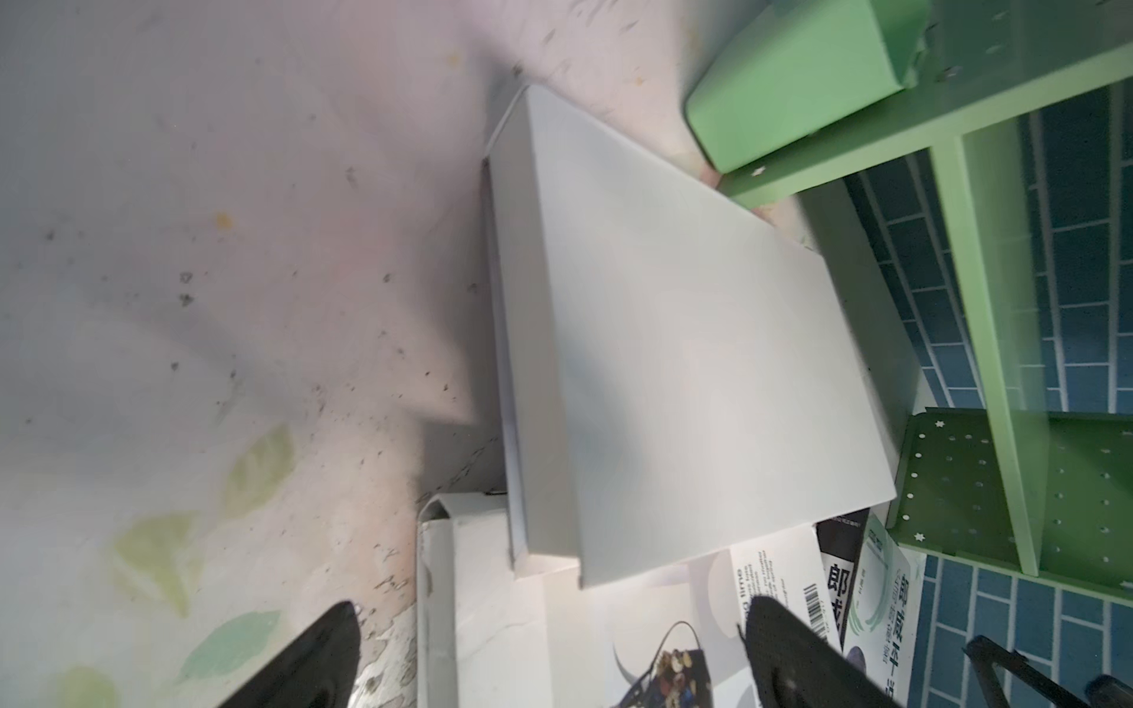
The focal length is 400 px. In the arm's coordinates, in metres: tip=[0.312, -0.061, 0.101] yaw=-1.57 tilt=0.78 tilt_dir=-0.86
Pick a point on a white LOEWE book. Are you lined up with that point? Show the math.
White LOEWE book: at (690, 423)
Spot straight below the gripper: (462, 554)
Offset right in the image ≈ 0.082 m
Offset up in the image ≈ 0.038 m
Image right, in the arm's axes = (cos(yaw), sin(yaw)) = (cos(-1.57), sin(-1.57)) = (0.001, -1.000)
Image up, in the arm's axes = (-sin(yaw), cos(yaw)) = (1.000, 0.001)
Move = offset right · image right + offset up · image up = 0.082 · (0.001, -1.000) + 0.038 · (1.000, 0.001) = (0.038, -0.082) m
New position = tip + move = (0.312, -0.061) + (0.038, -0.082) = (0.350, -0.143) m
Distance to move = √(0.038² + (-0.082)²) = 0.090 m
Lined up (within 0.02 m)? 0.090 ≥ 0.02, so no
